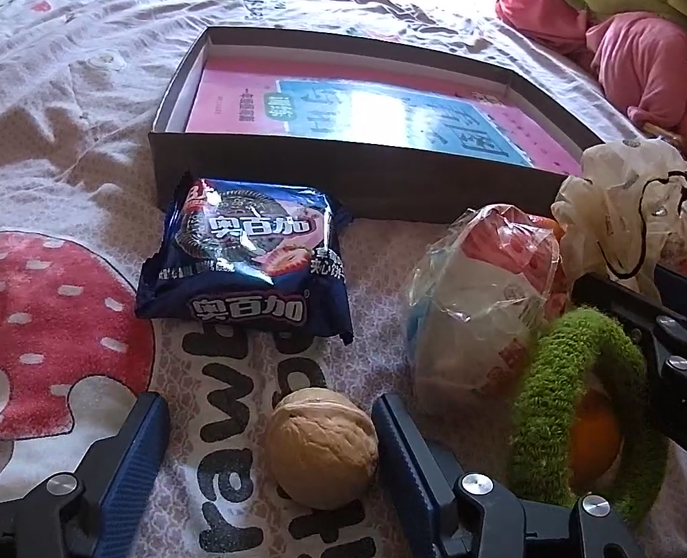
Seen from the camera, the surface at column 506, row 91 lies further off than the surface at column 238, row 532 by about 29.2 cm.
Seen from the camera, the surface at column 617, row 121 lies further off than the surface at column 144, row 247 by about 30.3 cm.
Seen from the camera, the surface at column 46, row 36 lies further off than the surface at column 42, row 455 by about 21.8 cm.
